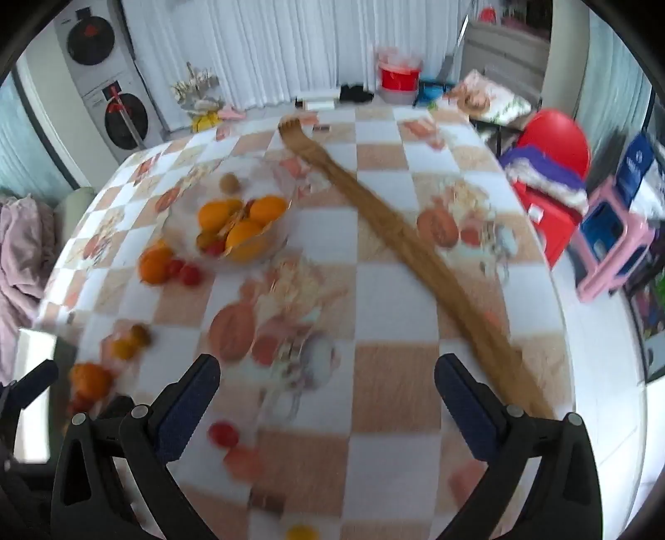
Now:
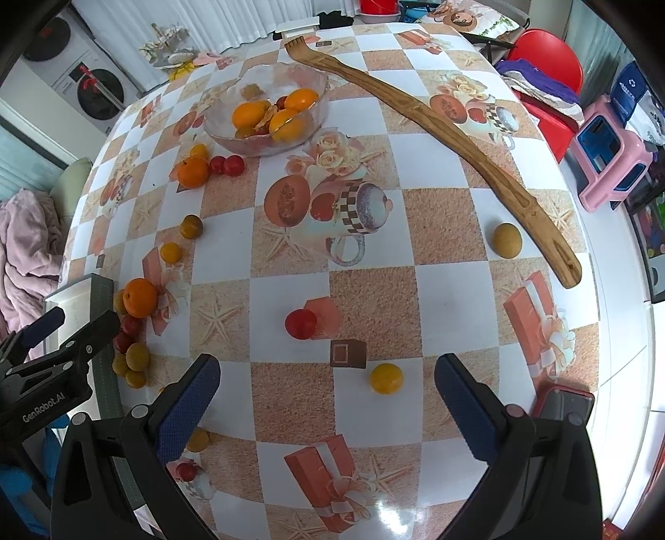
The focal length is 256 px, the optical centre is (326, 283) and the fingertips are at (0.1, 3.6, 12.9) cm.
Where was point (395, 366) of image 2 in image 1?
[312, 528]
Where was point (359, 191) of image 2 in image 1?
[305, 340]
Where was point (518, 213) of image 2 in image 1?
[492, 375]
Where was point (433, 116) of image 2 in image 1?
[415, 243]
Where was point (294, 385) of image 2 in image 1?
[214, 511]
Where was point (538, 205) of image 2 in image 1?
[521, 361]
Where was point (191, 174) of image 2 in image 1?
[151, 271]
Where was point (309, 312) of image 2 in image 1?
[232, 458]
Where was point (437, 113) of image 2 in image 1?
[421, 238]
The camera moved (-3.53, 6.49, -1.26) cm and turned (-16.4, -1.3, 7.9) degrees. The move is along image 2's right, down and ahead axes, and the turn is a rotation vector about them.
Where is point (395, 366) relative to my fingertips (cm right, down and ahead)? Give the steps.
Match in image 1: (312, 528)
Lens distortion: large, but it has little effect on this depth
Corrected for the turn = (312, 528) rotated by (16.4, 1.3, -7.9) degrees = (343, 415)
Disparity in x = 343 − 395 = -52 px
Pixels from centre = 343 − 326 = 17 px
Depth = (focal length × move right − pixels from centre × move ahead) / disparity = (256 × (-3.53) − 17 × (-1.26)) / (-52) = (-903.68 − (-21.42)) / (-52) = -882.26 / (-52) = 17.0 cm
Right of the camera ≈ 4.9 cm
Down from the camera ≈ 5.9 cm
From the fingertips = (right, down, depth) − fingertips = (4.9, 5.9, 17.0) − (0.1, 3.6, 12.9) = (4.8, 2.3, 4.1) cm
Would the fingertips close on that exact spot? no
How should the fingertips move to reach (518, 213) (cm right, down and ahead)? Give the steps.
Match in image 1: (492, 375)
Lens distortion: too large to triangulate
Estimated depth ≈ 16.3 cm
Right of the camera ≈ 16.0 cm
Down from the camera ≈ -5.8 cm
From the fingertips = (right, down, depth) − fingertips = (16.0, -5.8, 16.3) − (0.1, 3.6, 12.9) = (15.9, -9.4, 3.4) cm
Would the fingertips close on that exact spot? no
